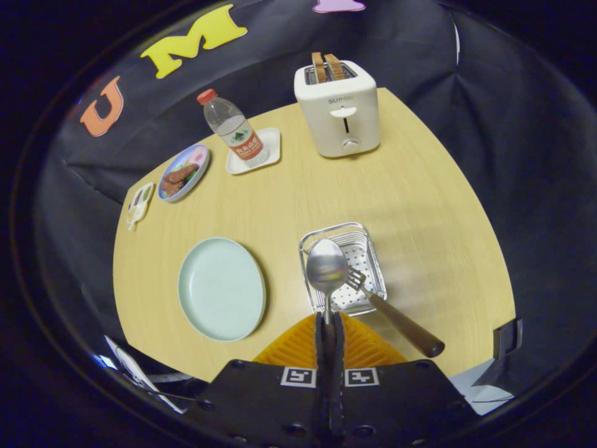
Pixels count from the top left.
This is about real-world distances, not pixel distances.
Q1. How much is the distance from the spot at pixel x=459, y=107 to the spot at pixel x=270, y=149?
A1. 71.9 cm

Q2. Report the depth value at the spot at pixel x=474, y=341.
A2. 14.1 cm

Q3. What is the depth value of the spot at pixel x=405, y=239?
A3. 25.1 cm

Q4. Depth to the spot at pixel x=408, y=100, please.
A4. 52.6 cm

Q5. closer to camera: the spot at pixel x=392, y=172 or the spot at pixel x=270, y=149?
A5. the spot at pixel x=392, y=172

